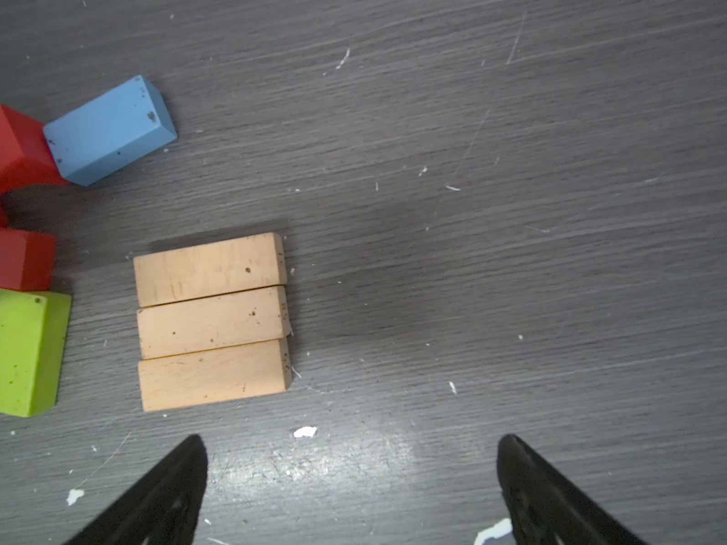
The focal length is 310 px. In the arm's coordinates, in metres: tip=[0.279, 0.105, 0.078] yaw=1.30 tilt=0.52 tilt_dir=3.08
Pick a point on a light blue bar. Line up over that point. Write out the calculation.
Light blue bar: at (121, 126)
Spot straight below the gripper: (370, 381)
Error right in the picture ≈ -0.126 m
Error up in the picture ≈ 0.126 m
Picture right, in the arm's axes = (cos(yaw), sin(yaw)) = (cos(1.30), sin(1.30)) = (0.267, 0.964)
Picture up, in the arm's axes = (-sin(yaw), cos(yaw)) = (-0.964, 0.267)
Move = error right * picture right + error up * picture up = -0.126 * (0.267, 0.964) + 0.126 * (-0.964, 0.267) = (-0.155, -0.088) m
Target = tip + move = (0.279, 0.105) + (-0.155, -0.088) = (0.124, 0.017) m
Distance to move = sqrt((-0.155)^2 + (-0.088)^2) = 0.178 m
Lined up to begin with (within 0.02 m)? 0.178 >= 0.02, so no
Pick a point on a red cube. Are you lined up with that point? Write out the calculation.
Red cube: at (18, 252)
Spot straight below the gripper: (370, 381)
Error right in the picture ≈ -0.186 m
Error up in the picture ≈ 0.066 m
Picture right, in the arm's axes = (cos(yaw), sin(yaw)) = (cos(1.30), sin(1.30)) = (0.267, 0.964)
Picture up, in the arm's axes = (-sin(yaw), cos(yaw)) = (-0.964, 0.267)
Move = error right * picture right + error up * picture up = -0.186 * (0.267, 0.964) + 0.066 * (-0.964, 0.267) = (-0.113, -0.162) m
Target = tip + move = (0.279, 0.105) + (-0.113, -0.162) = (0.166, -0.057) m
Distance to move = sqrt((-0.113)^2 + (-0.162)^2) = 0.198 m
Lined up (within 0.02 m)? 0.198 >= 0.02, so no
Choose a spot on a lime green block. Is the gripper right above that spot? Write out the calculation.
Lime green block: at (31, 314)
Spot straight below the gripper: (370, 381)
Error right in the picture ≈ -0.180 m
Error up in the picture ≈ 0.034 m
Picture right, in the arm's axes = (cos(yaw), sin(yaw)) = (cos(1.30), sin(1.30)) = (0.267, 0.964)
Picture up, in the arm's axes = (-sin(yaw), cos(yaw)) = (-0.964, 0.267)
Move = error right * picture right + error up * picture up = -0.180 * (0.267, 0.964) + 0.034 * (-0.964, 0.267) = (-0.081, -0.164) m
Target = tip + move = (0.279, 0.105) + (-0.081, -0.164) = (0.198, -0.059) m
Distance to move = sqrt((-0.081)^2 + (-0.164)^2) = 0.183 m
Lined up (within 0.02 m)? 0.183 >= 0.02, so no
